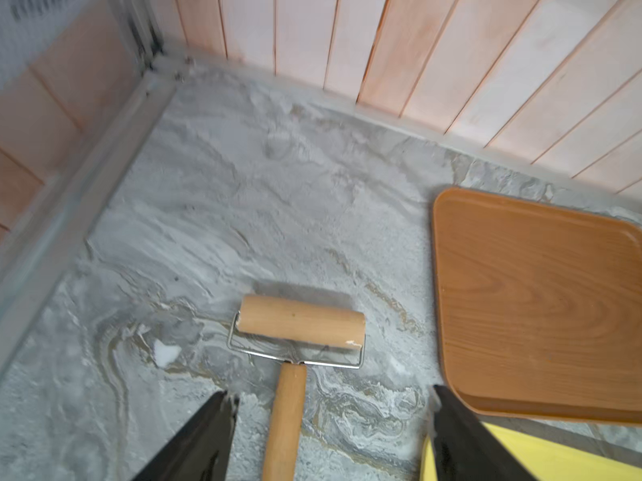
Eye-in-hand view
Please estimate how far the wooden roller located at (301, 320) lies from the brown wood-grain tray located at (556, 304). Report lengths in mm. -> 286 mm.
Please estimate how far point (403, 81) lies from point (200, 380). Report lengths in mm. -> 376 mm.
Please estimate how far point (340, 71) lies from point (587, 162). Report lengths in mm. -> 367 mm.
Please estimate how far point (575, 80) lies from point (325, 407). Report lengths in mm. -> 421 mm.
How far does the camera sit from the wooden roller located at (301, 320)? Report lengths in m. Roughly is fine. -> 0.22 m.
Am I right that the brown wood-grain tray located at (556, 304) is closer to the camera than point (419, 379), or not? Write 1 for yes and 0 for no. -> 0
